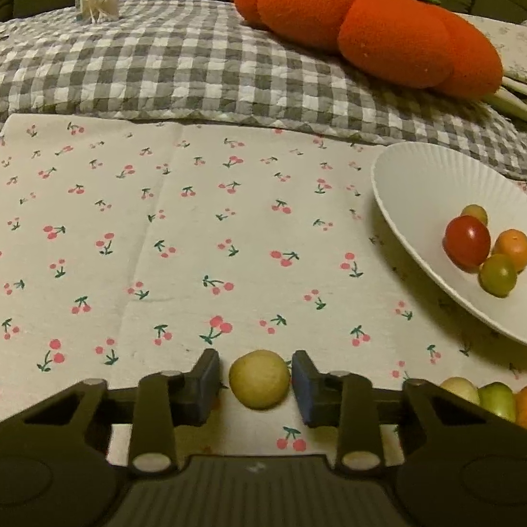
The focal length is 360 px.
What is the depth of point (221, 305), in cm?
19.0
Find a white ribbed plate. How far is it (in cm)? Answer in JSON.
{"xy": [423, 184], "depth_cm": 25.9}
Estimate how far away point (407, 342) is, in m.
0.186
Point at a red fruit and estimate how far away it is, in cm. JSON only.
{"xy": [466, 243], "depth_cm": 21.8}
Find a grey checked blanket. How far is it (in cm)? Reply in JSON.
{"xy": [174, 57], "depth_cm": 29.3}
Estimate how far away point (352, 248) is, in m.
0.224
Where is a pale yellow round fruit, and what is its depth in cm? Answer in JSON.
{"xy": [259, 376], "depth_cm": 15.0}
